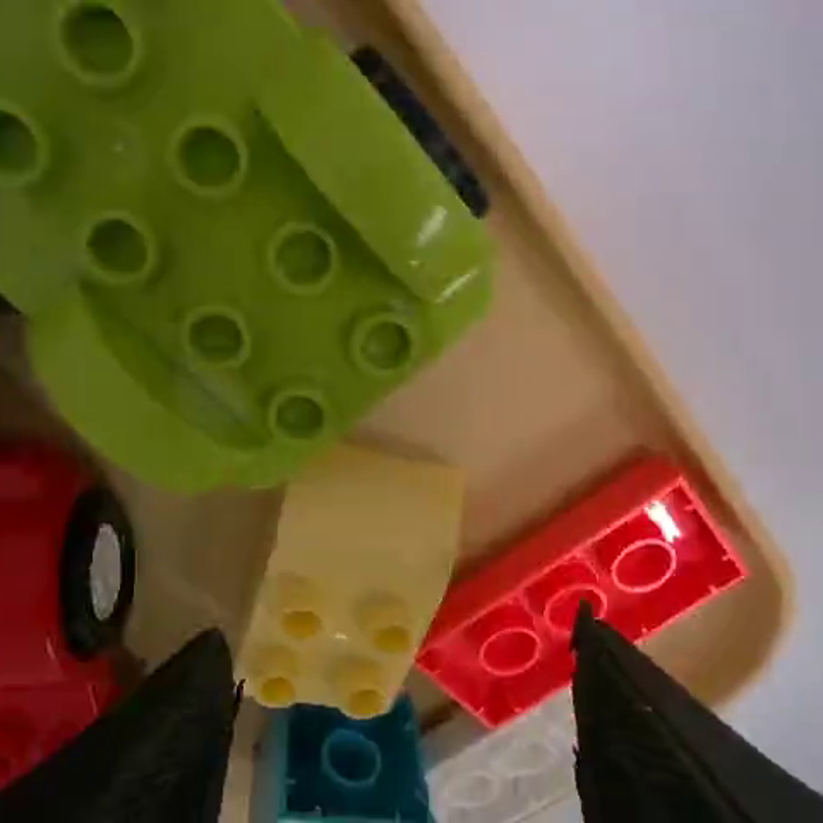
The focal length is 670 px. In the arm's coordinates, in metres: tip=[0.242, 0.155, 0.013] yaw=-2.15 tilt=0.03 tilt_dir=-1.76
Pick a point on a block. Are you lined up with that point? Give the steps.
Block: pixel (640, 549)
Spot straight below the gripper: (400, 555)
Gap right in the picture ~ 0.047 m
Gap up in the picture ~ -0.008 m
Picture right, in the arm's axes = (cos(yaw), sin(yaw)) = (cos(-2.15), sin(-2.15)) = (-0.547, -0.837)
Picture up, in the arm's axes = (-sin(yaw), cos(yaw)) = (0.837, -0.547)
Move = gap right * picture right + gap up * picture up = 0.047 * (-0.547, -0.837) + (-0.008) * (0.837, -0.547) = (-0.032, -0.035) m
Goal = tip + move = (0.242, 0.155) + (-0.032, -0.035) = (0.210, 0.120) m
Distance to move = sqrt((-0.032)**2 + (-0.035)**2) = 0.047 m
Lined up (within 0.02 m)? 0.047 >= 0.02, so no
